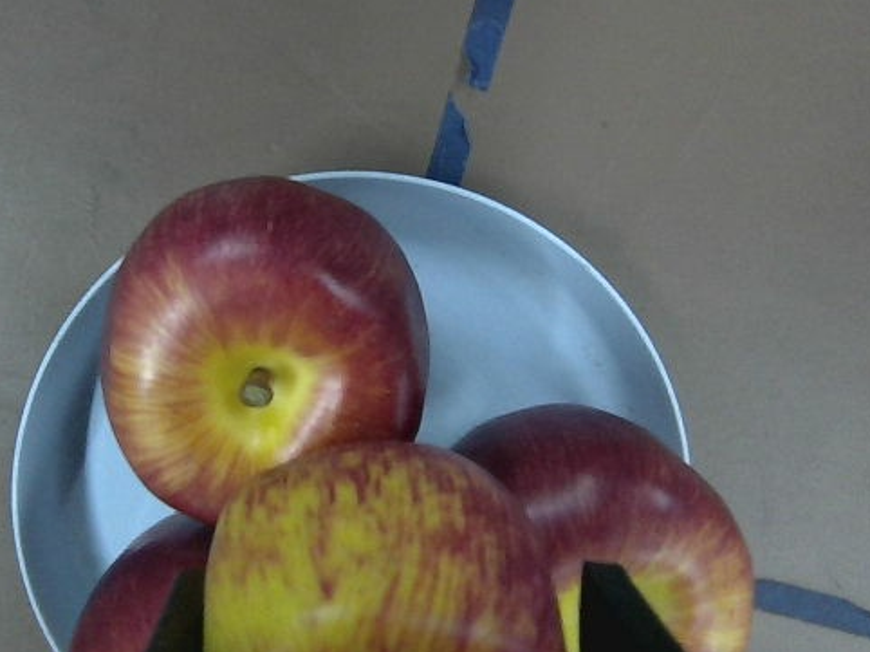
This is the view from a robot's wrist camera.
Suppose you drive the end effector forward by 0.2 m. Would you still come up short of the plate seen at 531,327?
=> no
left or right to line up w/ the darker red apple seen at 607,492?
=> right
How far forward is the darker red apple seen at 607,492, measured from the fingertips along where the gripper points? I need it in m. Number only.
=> 0.016
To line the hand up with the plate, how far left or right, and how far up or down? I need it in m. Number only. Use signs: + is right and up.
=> (0.041, 0.044)
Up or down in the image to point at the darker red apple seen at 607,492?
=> up
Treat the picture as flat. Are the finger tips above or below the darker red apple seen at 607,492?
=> below
